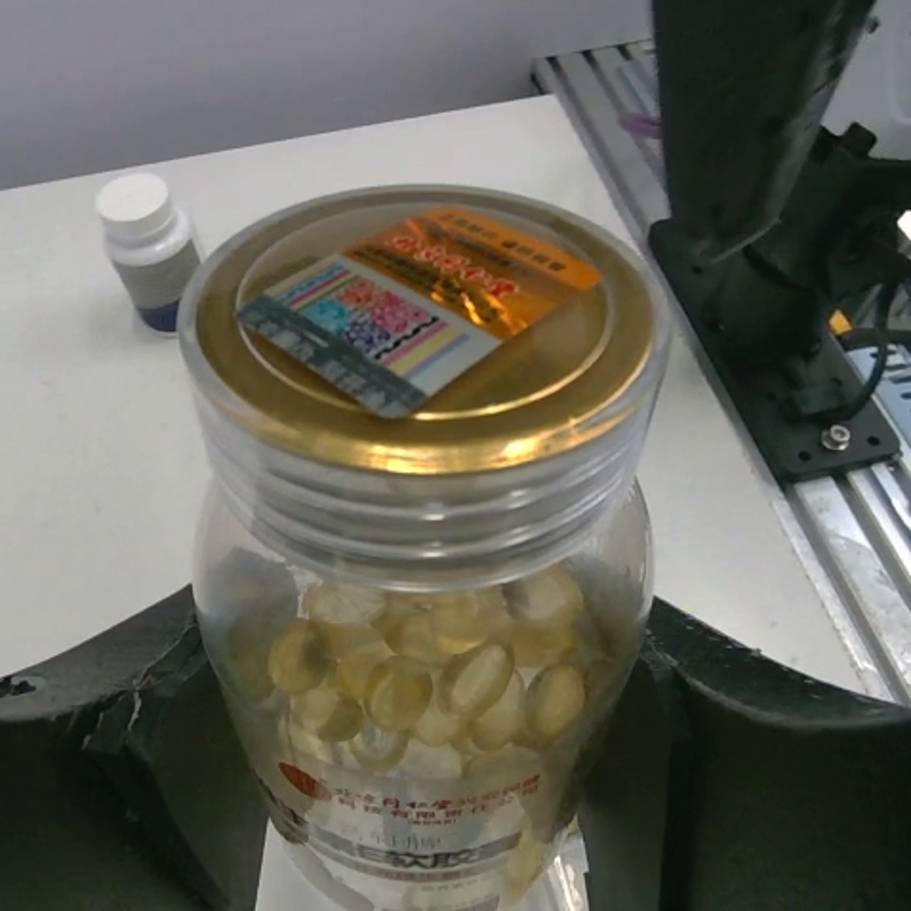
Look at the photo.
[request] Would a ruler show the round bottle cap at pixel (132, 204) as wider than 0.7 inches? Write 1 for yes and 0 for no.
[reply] 1
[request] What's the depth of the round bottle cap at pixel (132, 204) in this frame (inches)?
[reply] 15.6
